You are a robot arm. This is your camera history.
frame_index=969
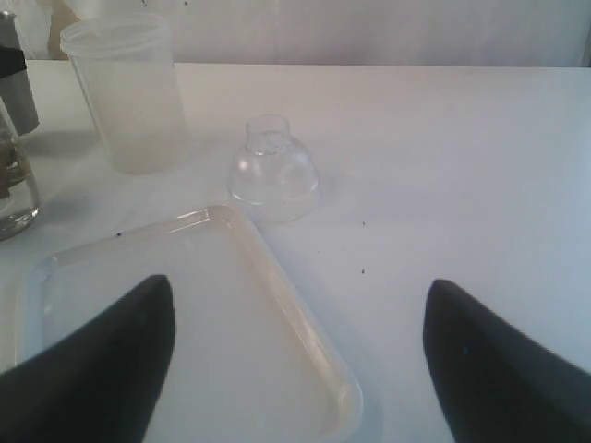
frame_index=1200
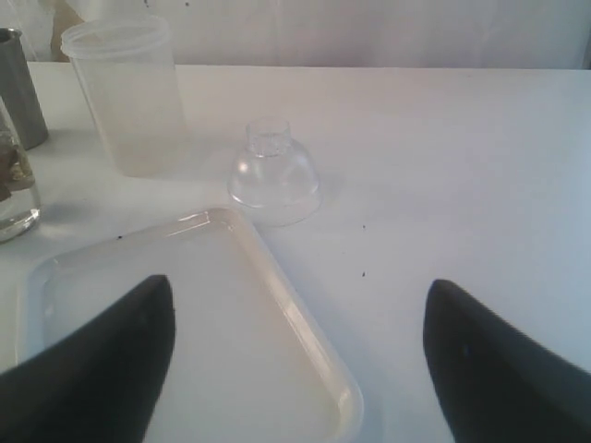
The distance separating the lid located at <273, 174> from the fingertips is 28.6 centimeters.
